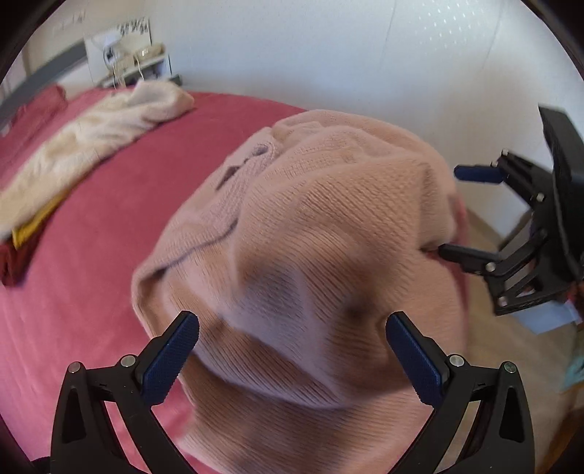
Q: What distance separates the spot at pixel <155, 131> from the camera?
a. 30.2cm
b. 46.9cm
A: a.
Q: Give the depth of the spot at pixel <253, 389> relative to the camera.
a. 27.3cm
b. 3.3cm
c. 6.7cm
d. 13.5cm
A: d.
Q: Looking at this photo, what's the depth of the spot at pixel <192, 94>?
a. 137.8cm
b. 40.3cm
c. 74.5cm
A: b.
Q: More than 6cm between the camera and the spot at pixel <313, 157>?
a. Yes
b. No
A: a.
